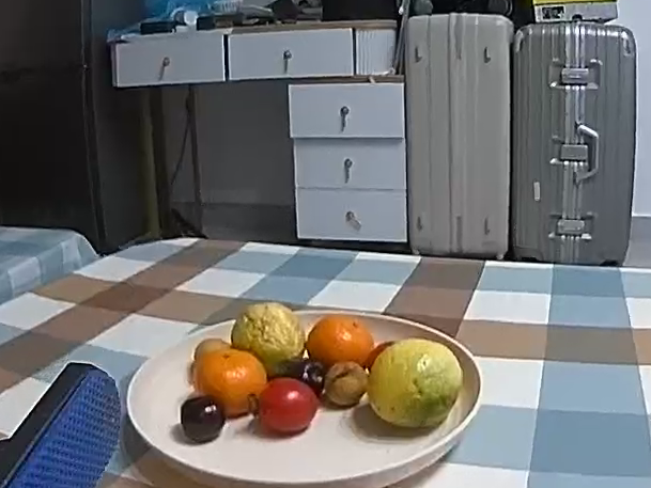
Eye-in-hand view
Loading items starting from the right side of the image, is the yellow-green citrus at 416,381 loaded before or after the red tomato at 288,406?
before
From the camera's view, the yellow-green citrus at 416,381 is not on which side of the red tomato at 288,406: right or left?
left
